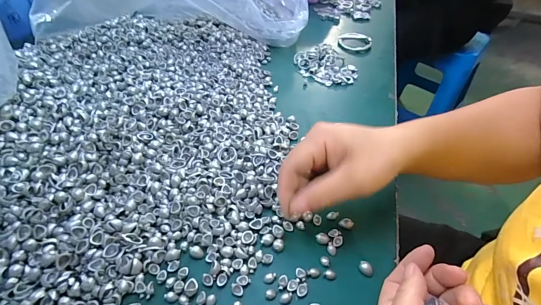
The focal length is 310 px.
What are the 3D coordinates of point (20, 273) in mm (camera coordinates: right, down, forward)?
(-187, 90, 230)

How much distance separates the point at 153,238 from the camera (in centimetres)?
26.2

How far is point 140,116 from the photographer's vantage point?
34.9 cm

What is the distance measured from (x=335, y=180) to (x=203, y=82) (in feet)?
0.889

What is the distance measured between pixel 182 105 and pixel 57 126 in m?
0.131

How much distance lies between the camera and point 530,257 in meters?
0.198

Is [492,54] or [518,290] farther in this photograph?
[492,54]

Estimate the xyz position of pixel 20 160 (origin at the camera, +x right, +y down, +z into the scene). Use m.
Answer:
(-0.232, 0.007, 0.286)

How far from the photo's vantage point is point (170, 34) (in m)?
0.505

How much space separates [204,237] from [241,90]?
217 millimetres

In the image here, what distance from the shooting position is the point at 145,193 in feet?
0.961

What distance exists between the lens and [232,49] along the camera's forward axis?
0.487 m

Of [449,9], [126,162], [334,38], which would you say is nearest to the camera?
[126,162]

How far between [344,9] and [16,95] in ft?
1.929

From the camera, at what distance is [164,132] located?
34.7cm

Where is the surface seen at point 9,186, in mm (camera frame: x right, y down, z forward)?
(-230, 30, 272)

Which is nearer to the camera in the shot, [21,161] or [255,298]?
[255,298]

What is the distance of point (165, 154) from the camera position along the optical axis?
327 millimetres

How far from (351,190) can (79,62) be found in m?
0.393

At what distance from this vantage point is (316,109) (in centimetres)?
41.6

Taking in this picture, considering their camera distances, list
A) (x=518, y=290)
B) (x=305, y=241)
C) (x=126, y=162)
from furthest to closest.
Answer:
(x=126, y=162) > (x=305, y=241) > (x=518, y=290)

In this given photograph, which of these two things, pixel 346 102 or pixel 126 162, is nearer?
pixel 126 162

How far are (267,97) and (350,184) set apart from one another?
0.221 m
